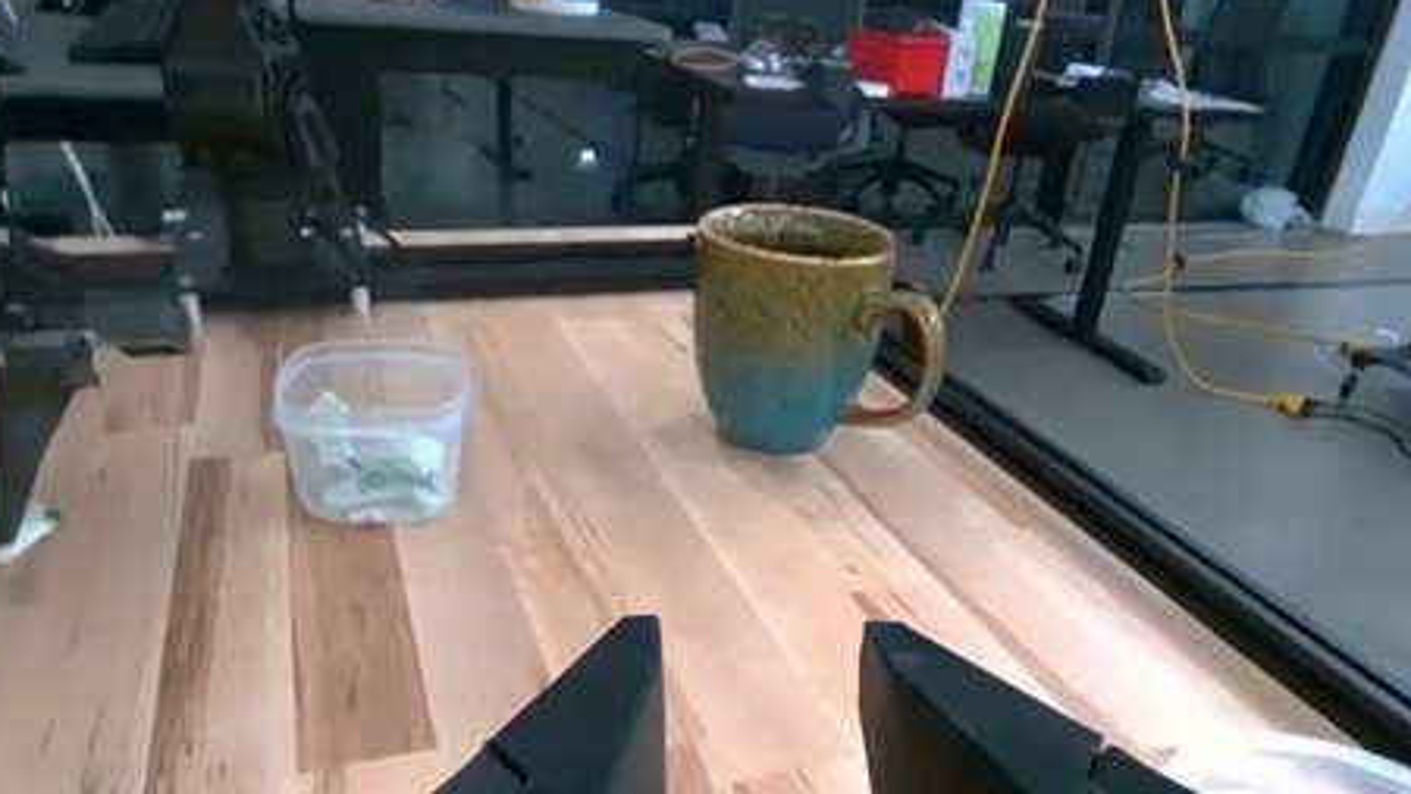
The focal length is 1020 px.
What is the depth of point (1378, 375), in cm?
318.2
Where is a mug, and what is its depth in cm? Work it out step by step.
Position in the image: (797, 296)
Edge pixels: (694, 329), (942, 329)
Apparent span = 942 - 694 = 248 px
Physical span ≈ 12.2 cm
Distance = focal length · physical span / apparent span = 1020 · 12.2 / 248 = 50.2 cm
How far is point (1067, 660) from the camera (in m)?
0.403
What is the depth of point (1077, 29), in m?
3.110
